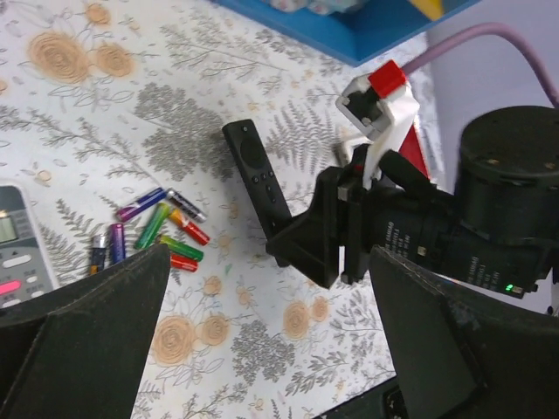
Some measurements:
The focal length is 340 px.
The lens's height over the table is 27.7 cm.
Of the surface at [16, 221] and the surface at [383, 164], the surface at [16, 221] is lower.
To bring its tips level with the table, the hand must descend 16.5 cm.
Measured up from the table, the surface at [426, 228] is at 17.8 cm.
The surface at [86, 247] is 0.0 cm above the table.
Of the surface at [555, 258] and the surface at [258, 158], the surface at [258, 158] is lower.
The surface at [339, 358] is 0.0 cm above the table.
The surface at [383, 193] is 15.0 cm above the table.
